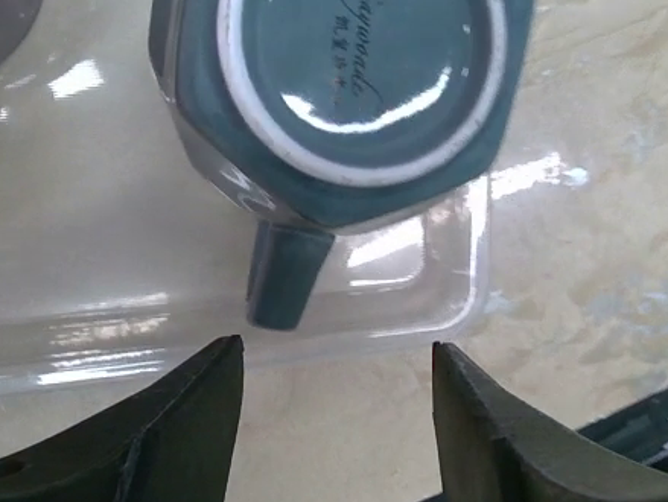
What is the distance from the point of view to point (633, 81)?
221mm

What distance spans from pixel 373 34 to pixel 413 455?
19.4cm

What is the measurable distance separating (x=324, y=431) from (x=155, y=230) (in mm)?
101

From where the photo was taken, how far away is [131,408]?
9.8 centimetres

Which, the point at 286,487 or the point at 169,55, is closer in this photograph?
the point at 169,55

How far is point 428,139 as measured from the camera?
96 mm

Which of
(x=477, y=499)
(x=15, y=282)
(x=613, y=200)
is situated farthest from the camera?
(x=613, y=200)

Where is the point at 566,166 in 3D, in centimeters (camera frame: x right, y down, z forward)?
(9.0, -3.3, 22.5)

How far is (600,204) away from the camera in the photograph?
0.231m

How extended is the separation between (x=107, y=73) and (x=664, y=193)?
21.4 cm

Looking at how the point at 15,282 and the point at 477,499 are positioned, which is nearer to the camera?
the point at 477,499

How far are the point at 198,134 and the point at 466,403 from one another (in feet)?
0.204

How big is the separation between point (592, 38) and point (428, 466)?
0.596 feet

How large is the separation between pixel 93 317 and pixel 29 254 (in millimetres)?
29

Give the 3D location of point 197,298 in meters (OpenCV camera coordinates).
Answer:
(-0.049, 0.017, 0.216)

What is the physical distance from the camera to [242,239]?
214 millimetres

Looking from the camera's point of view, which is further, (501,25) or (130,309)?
(130,309)

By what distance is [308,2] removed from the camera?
90 millimetres

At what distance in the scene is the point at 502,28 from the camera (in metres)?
0.095

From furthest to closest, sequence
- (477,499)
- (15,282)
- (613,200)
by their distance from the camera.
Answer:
(613,200), (15,282), (477,499)

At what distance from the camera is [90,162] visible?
0.201 meters

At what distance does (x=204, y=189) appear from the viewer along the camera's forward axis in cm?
20.8

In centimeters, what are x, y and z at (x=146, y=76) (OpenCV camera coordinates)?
(-6.1, -5.7, 19.8)
